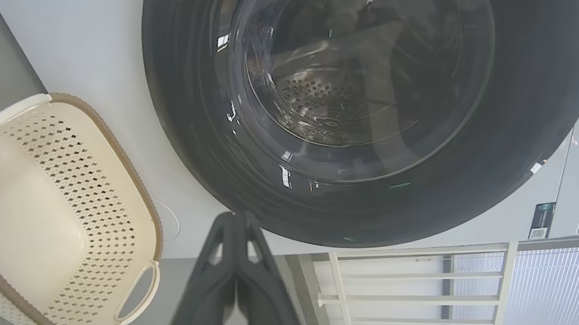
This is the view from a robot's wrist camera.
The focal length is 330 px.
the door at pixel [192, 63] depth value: 357 millimeters.
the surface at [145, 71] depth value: 356 millimeters.
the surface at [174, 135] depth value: 389 millimeters.
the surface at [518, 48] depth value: 332 millimeters.
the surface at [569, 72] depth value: 317 millimeters.
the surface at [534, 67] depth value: 331 millimeters.
